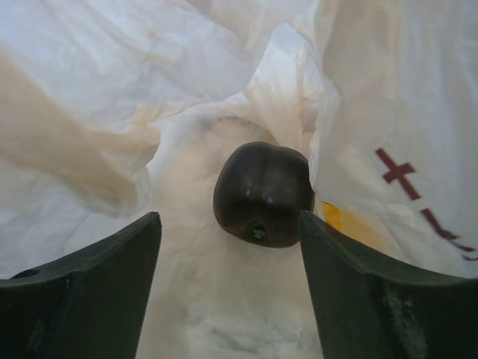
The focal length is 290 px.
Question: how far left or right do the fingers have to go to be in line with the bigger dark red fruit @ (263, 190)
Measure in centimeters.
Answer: Right 1.9 centimeters

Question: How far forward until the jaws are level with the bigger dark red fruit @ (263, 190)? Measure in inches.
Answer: 0.8 inches

